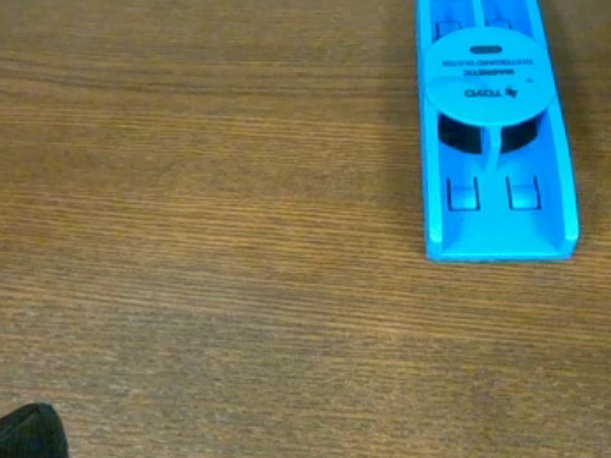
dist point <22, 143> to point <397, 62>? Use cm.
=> 17.7 cm
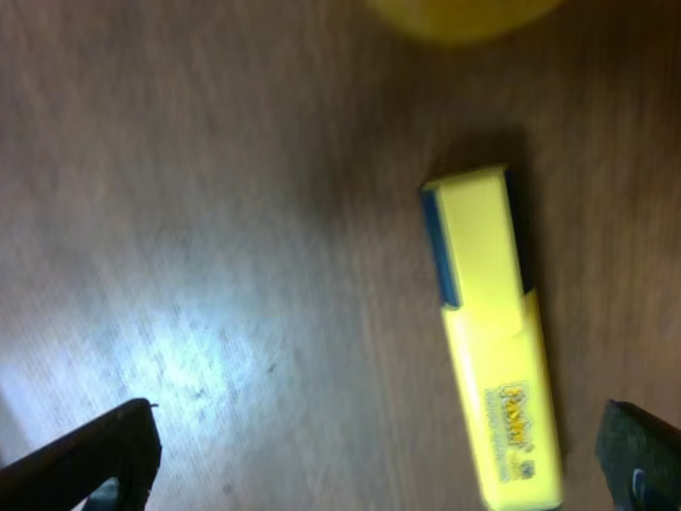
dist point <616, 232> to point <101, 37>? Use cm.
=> 14.5 cm
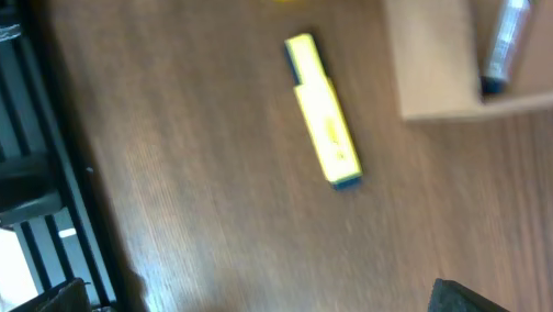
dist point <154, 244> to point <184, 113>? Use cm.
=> 10.9 cm
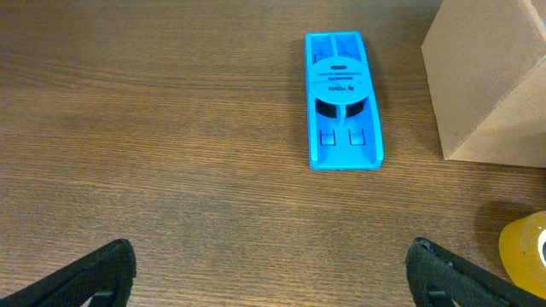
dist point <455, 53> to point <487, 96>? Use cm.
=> 5.9 cm
